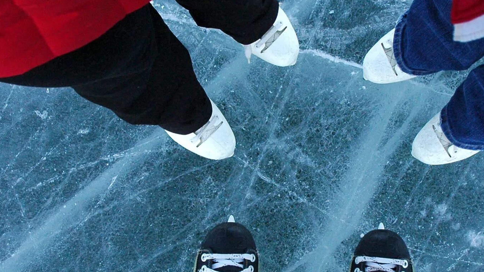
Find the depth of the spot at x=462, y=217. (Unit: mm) 1017 mm
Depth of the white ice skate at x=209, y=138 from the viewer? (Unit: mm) 971 mm
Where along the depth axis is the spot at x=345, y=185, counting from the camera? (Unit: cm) 103.4 cm
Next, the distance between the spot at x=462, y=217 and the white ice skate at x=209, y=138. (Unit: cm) 46.1 cm
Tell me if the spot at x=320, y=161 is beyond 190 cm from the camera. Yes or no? no
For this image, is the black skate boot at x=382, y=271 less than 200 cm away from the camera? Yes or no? yes
